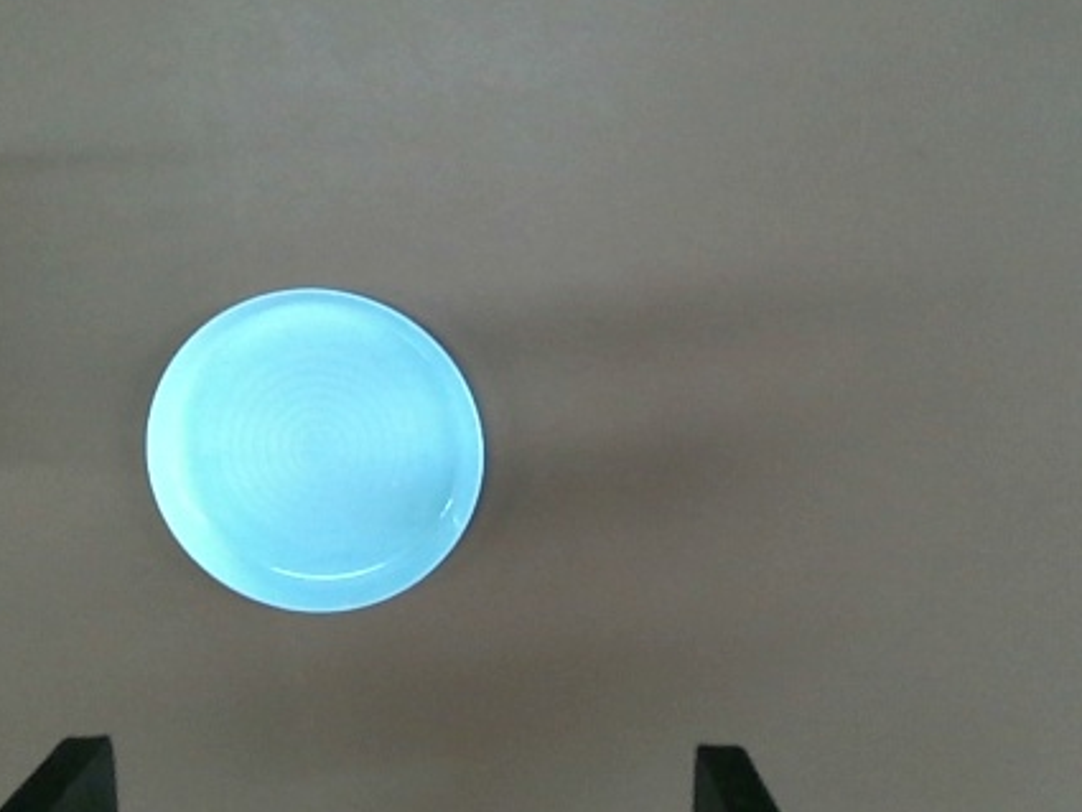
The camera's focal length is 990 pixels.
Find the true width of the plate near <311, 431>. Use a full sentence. Edge to edge, the plate near <311, 431> spans 18.6 centimeters.
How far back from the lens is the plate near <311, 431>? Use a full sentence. Seen from the camera, the plate near <311, 431> lies at a depth of 55.7 centimeters.
